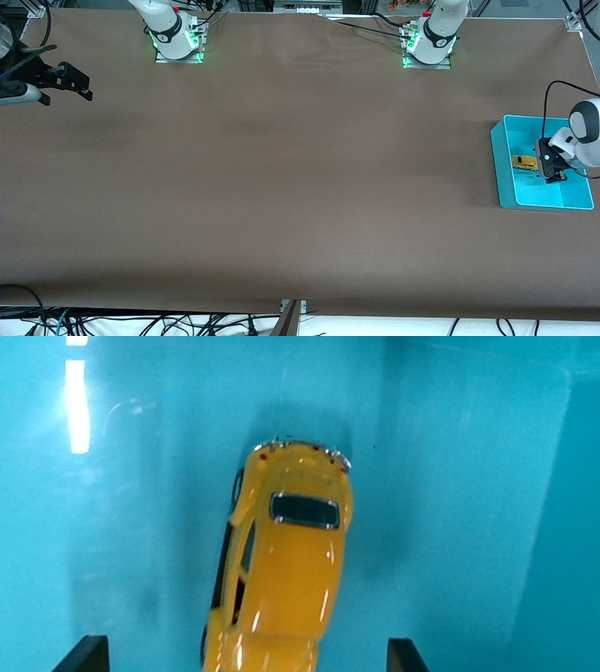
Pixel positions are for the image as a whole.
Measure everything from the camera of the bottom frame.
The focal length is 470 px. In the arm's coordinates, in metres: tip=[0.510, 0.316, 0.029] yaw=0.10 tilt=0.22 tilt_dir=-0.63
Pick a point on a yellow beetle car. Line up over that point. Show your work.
Yellow beetle car: at (278, 566)
Where the gripper would land: (248, 639)
Error right in the picture ~ 0.011 m
Error up in the picture ~ 0.028 m
Picture right, in the arm's axes = (cos(yaw), sin(yaw)) = (cos(0.10), sin(0.10)) = (0.995, 0.100)
Picture up, in the arm's axes = (-sin(yaw), cos(yaw)) = (-0.100, 0.995)
Move = error right * picture right + error up * picture up = 0.011 * (0.995, 0.100) + 0.028 * (-0.100, 0.995) = (0.008, 0.029) m
Goal = tip + move = (0.510, 0.316) + (0.008, 0.029) = (0.518, 0.345) m
Distance to move = sqrt(0.008**2 + 0.029**2) = 0.030 m
Lined up already (within 0.02 m)? 0.030 >= 0.02, so no
